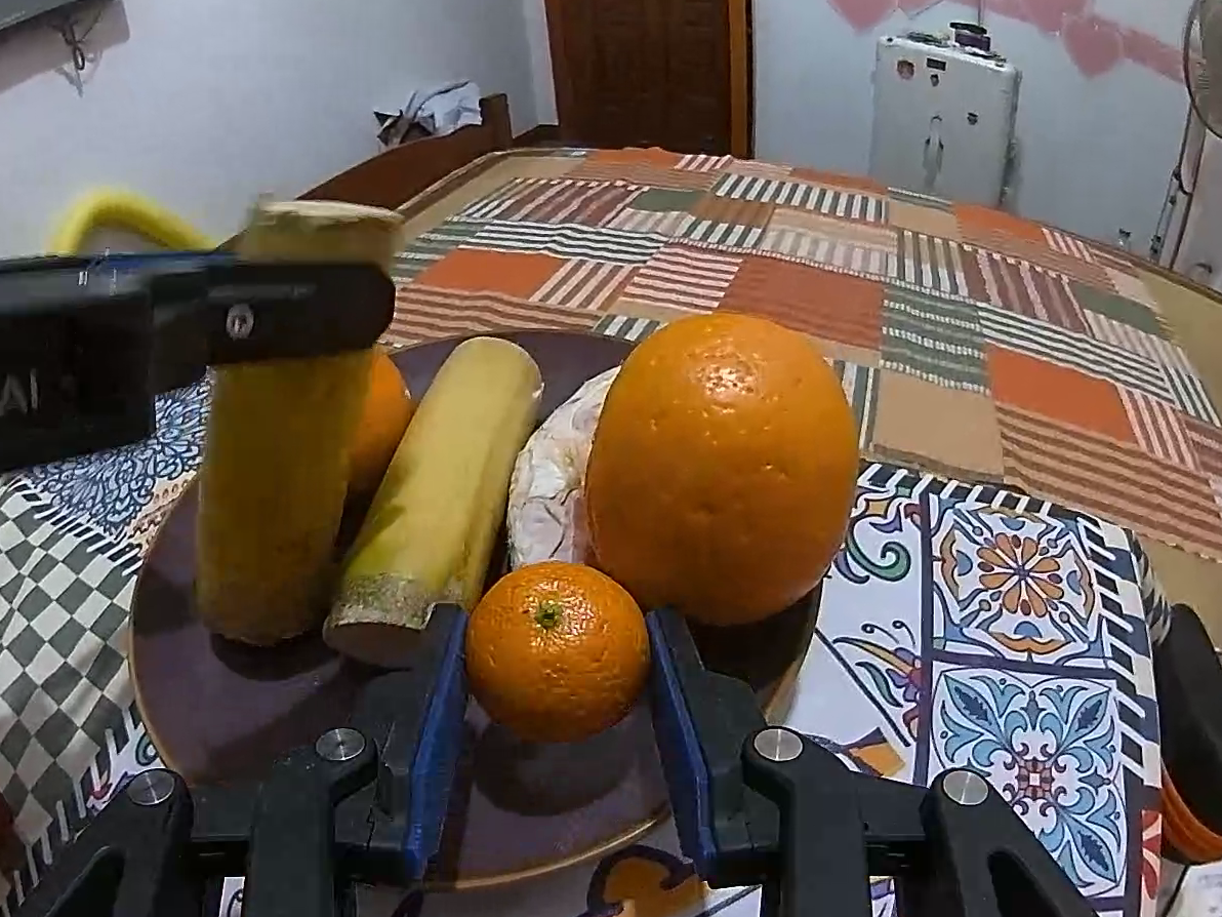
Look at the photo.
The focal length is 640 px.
**If the items were listed from top to bottom as they appear in the image, would the small mandarin located at 557,651 come before the pale peeled fruit located at 555,480?**
no

**Which way should the plate located at 242,716 slide to get farther from the centre of the photo, right or left?**
left

**Suppose you stand behind the camera facing the same way. Which shoulder, left or right, is the patterned cloth located at 1021,644 closer to?**
right

**If a background remover erased everything farther away than the nearer of the pale peeled fruit located at 555,480 and the small mandarin located at 557,651, would the pale peeled fruit located at 555,480 be erased?**
yes

